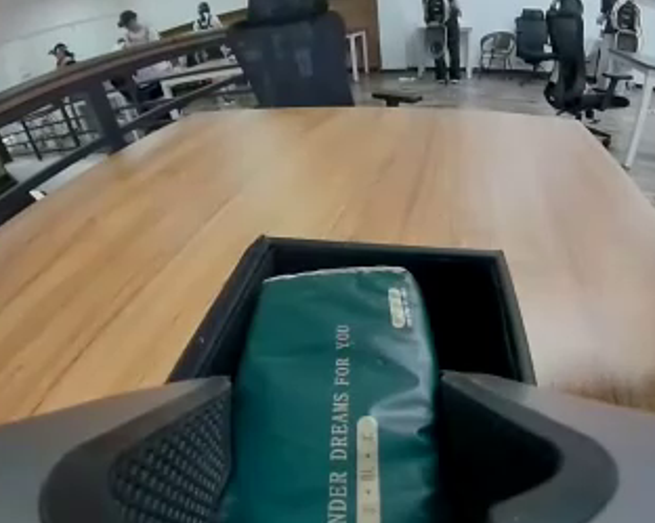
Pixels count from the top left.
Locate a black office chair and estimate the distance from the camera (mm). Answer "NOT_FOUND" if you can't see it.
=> column 299, row 53, 1110mm
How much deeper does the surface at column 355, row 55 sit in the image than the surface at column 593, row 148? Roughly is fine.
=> 3816mm
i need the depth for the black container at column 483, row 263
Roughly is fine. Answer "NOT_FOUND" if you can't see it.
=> 139mm
